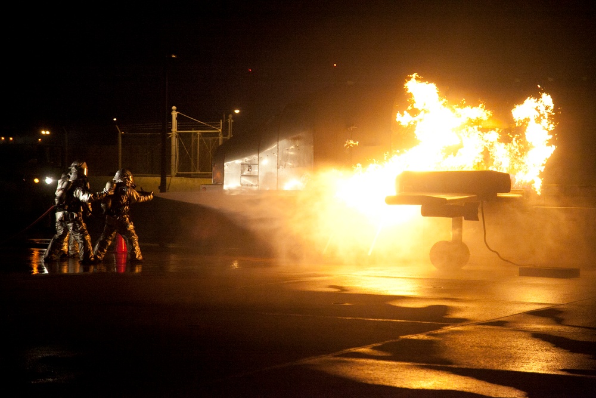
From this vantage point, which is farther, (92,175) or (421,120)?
(92,175)

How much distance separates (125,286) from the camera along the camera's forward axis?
1009 cm

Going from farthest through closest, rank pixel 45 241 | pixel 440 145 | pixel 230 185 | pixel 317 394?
pixel 230 185 → pixel 45 241 → pixel 440 145 → pixel 317 394

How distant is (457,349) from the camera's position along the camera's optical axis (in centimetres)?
599

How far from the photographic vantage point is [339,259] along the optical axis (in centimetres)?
1473

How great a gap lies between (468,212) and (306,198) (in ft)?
18.4

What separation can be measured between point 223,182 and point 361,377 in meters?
23.7

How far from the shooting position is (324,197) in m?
17.1

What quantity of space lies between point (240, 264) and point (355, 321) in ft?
21.6

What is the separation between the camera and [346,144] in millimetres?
23031

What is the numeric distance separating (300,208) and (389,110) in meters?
6.92

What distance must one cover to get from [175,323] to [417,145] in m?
10.7

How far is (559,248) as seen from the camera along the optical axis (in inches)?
542

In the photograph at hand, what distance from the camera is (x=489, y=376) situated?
5.07 meters

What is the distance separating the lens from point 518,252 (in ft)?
46.0

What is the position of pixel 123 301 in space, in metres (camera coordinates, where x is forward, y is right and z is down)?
(8.72, -2.35, 1.38)

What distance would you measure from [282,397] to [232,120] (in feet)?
127

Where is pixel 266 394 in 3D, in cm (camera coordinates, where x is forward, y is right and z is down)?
(462, -22, 140)

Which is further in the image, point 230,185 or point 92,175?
point 92,175

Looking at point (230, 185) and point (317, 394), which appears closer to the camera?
point (317, 394)

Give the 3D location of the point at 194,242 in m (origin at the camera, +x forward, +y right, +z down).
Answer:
(18.83, -3.02, 1.27)

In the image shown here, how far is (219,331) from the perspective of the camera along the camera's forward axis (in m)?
6.81

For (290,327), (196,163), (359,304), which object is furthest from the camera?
(196,163)
